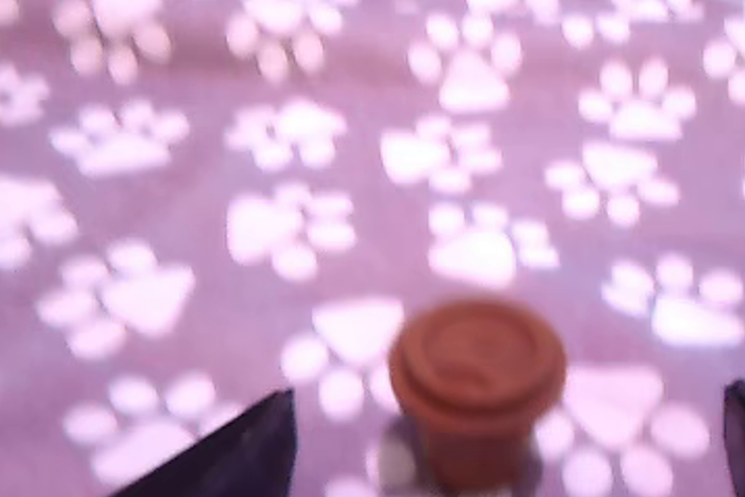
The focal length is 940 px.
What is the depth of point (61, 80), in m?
0.274
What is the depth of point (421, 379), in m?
0.155
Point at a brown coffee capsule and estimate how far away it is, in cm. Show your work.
Pixel: (477, 367)
Opposite edges: (450, 304), (521, 468)
Size in the image = √((521 - 450)² + (468 - 304)²) = 179 px
True size ≈ 3.2 cm
Depth = focal length · true size / size in the image = 940 · 3.2 / 179 = 16.8 cm
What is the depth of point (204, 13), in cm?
27.8
